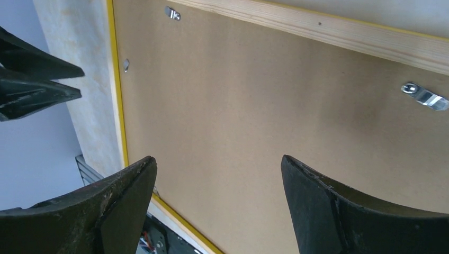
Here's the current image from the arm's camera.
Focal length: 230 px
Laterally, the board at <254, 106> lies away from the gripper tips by 3.2 cm to the right.
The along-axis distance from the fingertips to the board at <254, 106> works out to 7.2 cm.
